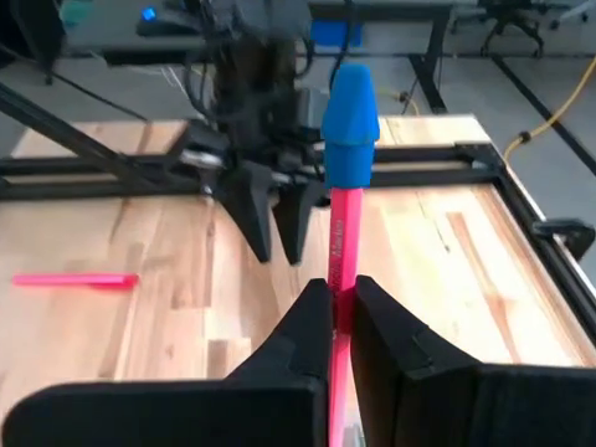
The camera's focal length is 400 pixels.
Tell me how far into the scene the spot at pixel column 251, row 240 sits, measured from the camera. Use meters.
0.331
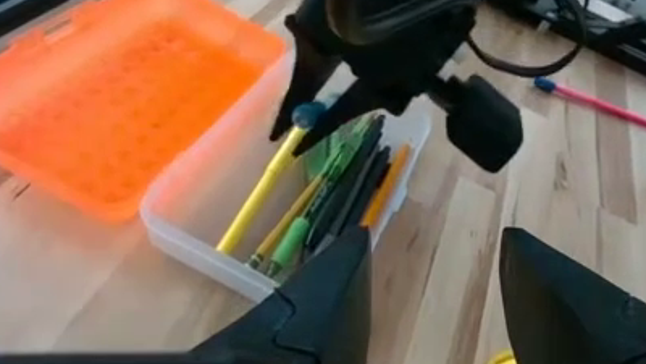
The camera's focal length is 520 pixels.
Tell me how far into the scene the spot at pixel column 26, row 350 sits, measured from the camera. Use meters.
0.286
